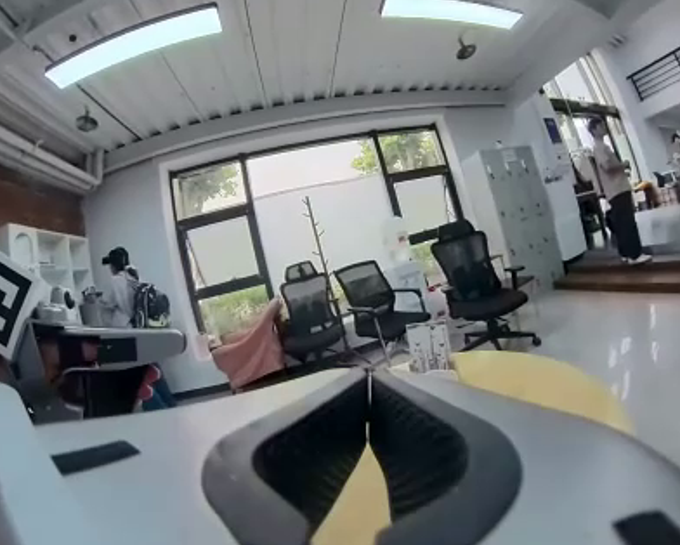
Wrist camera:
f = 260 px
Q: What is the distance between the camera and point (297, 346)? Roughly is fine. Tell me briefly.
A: Close to 2.3 meters.
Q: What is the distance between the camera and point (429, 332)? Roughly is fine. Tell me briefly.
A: Close to 0.5 meters.
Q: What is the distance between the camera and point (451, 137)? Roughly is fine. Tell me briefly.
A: Close to 3.0 meters.
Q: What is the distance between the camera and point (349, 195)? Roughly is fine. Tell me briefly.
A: Close to 3.2 meters.
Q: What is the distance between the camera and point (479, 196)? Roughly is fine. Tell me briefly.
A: Close to 2.7 meters.
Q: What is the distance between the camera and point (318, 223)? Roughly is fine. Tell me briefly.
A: Close to 3.1 meters.
